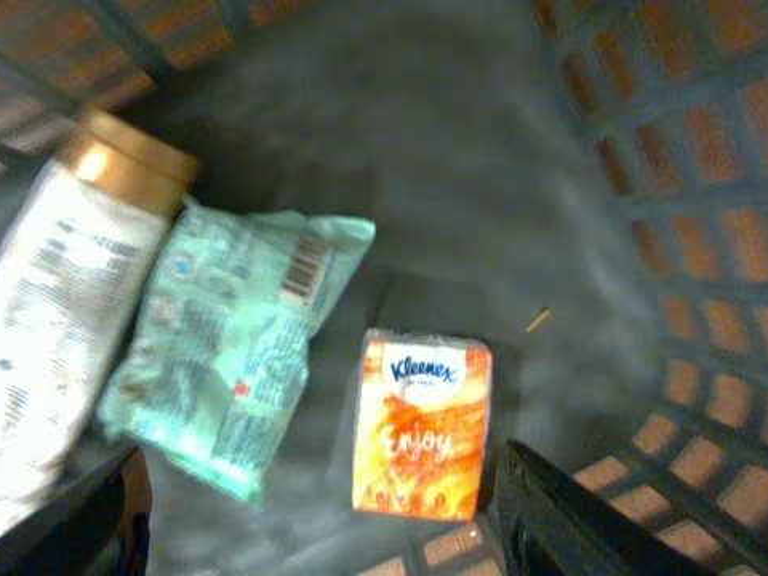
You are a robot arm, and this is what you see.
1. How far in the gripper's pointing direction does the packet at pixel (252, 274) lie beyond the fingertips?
4.5 in
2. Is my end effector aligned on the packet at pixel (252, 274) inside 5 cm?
yes
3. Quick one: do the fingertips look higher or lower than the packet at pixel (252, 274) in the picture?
lower
